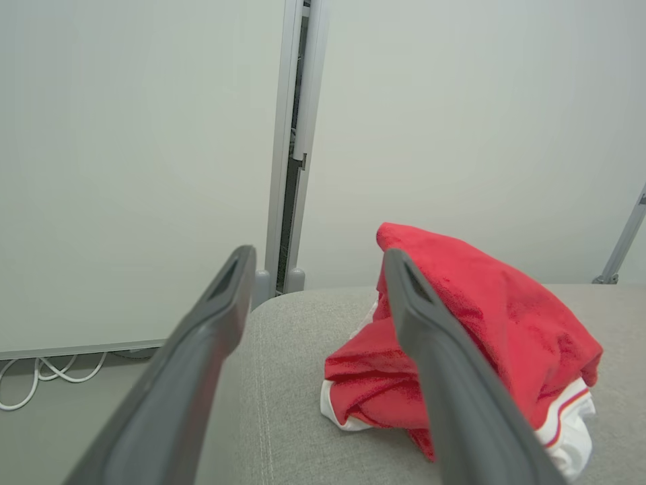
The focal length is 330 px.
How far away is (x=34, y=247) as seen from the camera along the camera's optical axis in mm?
569

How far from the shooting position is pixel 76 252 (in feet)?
1.950

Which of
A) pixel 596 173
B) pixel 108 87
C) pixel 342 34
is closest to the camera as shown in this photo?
pixel 108 87

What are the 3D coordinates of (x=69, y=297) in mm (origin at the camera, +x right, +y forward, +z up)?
(-490, 624, -106)

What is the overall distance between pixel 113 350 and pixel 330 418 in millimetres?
624

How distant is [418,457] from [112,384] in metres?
0.705

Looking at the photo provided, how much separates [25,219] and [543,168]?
113.1 cm

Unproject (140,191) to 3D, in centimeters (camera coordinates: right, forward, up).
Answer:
(-33.0, 58.8, 9.2)

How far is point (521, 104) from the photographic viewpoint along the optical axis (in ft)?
2.436

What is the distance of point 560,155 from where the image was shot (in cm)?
83.8

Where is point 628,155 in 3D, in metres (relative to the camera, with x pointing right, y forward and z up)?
(0.880, 0.913, 0.250)

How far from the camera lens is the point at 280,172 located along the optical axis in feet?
2.148

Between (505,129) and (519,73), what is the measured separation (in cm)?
12.1

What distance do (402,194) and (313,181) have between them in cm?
21.7

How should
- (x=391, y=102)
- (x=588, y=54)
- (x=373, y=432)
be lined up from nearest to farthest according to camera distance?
(x=373, y=432), (x=391, y=102), (x=588, y=54)

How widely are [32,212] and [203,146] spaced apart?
30.9 cm

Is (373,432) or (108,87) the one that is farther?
(108,87)

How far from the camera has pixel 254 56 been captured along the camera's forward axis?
55.6cm

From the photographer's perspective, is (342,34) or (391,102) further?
(391,102)

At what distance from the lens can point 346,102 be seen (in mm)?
631

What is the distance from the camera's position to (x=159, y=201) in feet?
1.986

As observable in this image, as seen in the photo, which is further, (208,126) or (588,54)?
(588,54)

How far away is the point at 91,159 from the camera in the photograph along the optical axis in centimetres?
54.4
